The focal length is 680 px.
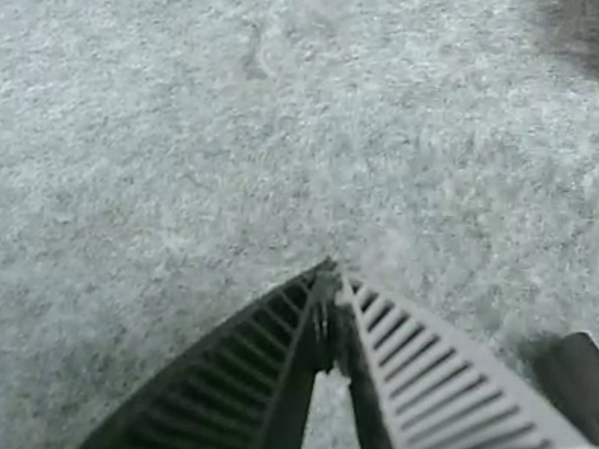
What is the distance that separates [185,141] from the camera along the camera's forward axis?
26.4 centimetres

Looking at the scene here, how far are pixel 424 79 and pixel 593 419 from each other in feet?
0.462

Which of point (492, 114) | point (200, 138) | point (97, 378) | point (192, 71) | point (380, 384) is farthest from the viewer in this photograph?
point (192, 71)

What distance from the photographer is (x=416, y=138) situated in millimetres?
240

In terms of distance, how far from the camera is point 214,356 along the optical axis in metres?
0.106

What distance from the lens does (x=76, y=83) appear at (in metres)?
0.299

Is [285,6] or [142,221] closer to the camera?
[142,221]

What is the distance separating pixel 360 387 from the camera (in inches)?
4.23

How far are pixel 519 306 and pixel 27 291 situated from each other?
6.30 inches

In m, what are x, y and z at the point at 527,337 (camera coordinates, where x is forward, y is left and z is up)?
(0.191, -0.064, -0.032)

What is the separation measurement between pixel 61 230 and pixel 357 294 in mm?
163

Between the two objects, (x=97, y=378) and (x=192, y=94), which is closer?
(x=97, y=378)

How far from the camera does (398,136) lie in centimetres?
24.2

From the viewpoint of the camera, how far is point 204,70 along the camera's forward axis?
0.939 feet

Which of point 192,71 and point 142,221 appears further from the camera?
point 192,71

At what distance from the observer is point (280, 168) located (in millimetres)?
246

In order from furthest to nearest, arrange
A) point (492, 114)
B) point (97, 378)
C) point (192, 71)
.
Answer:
point (192, 71) > point (492, 114) > point (97, 378)

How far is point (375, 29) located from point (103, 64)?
11.9 cm

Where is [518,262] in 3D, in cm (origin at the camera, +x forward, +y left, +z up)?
(20.5, -6.7, -1.2)

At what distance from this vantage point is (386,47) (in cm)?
27.2

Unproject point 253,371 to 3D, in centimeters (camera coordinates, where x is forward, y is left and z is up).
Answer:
(10.3, 0.7, -2.1)

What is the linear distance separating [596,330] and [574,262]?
0.022 metres
